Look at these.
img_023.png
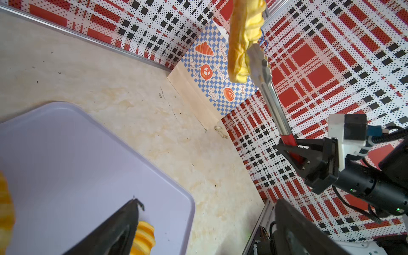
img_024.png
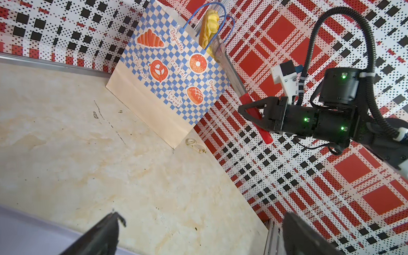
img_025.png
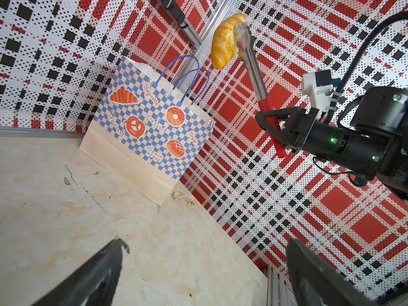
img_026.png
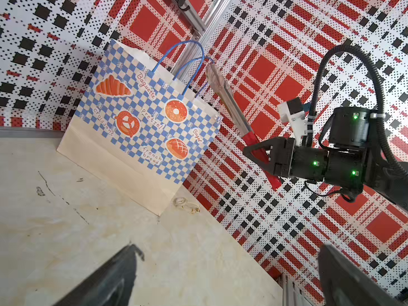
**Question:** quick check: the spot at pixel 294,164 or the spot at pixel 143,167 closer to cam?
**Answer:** The spot at pixel 294,164

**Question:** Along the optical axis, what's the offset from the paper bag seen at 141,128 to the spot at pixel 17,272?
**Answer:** -14.8cm

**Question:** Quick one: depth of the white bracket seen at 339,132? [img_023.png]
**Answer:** 22.9cm

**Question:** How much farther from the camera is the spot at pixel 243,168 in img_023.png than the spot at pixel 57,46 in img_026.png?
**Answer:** 25.6cm

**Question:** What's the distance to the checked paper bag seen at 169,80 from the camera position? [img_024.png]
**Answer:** 46.0cm

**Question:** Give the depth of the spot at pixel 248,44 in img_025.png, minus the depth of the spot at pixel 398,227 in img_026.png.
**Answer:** -12.4cm

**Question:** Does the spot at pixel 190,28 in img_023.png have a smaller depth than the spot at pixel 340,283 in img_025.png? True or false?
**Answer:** False

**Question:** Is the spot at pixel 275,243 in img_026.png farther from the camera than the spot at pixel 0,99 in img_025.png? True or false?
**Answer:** True

